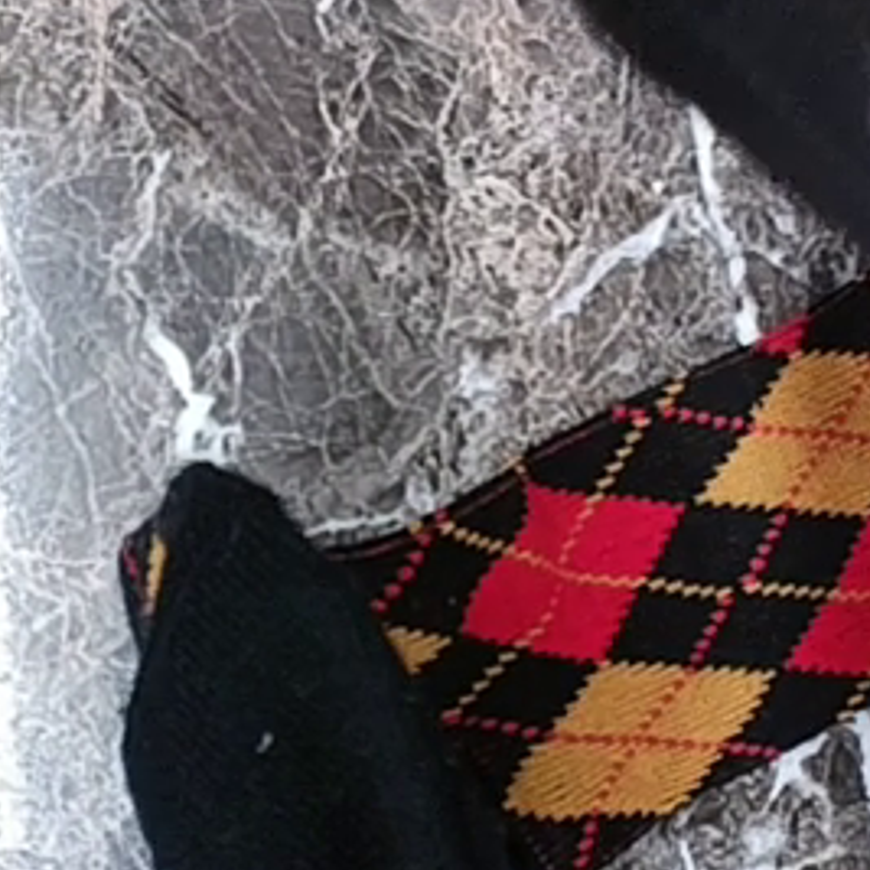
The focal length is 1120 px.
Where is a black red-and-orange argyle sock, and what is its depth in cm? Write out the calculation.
Position in the image: (796, 526)
Edge pixels: (653, 389), (832, 726)
Span in pixels = sqrt((832 - 653)**2 + (726 - 389)**2) = 382 px
Real span ~ 7.7 cm
Depth = focal length * real span / span in pixels = 1120 * 7.7 / 382 = 22.6 cm
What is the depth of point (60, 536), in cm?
20.5
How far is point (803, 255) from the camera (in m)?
0.218
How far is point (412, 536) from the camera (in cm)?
20.8
